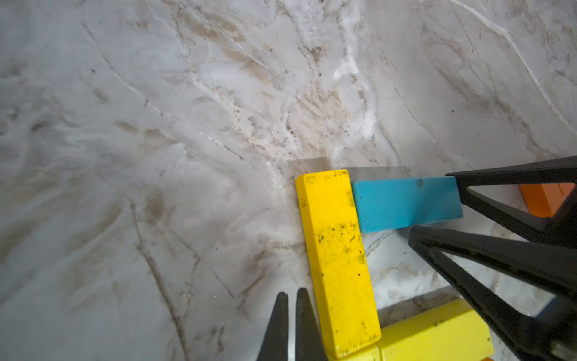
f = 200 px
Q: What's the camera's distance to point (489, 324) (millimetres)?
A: Point (489, 324) has a depth from the camera of 107 millimetres.
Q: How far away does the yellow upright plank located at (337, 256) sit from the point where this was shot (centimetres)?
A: In camera coordinates, the yellow upright plank located at (337, 256) has a depth of 11.0 centimetres.
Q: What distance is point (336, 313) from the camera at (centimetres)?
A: The distance between the lens and point (336, 313) is 10.5 centimetres.
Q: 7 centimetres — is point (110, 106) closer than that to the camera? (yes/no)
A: No.
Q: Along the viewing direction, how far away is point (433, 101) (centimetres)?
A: Looking through the camera, point (433, 101) is about 17.8 centimetres away.
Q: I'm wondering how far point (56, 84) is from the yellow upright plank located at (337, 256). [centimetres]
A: Between the yellow upright plank located at (337, 256) and point (56, 84), the distance is 15.9 centimetres.
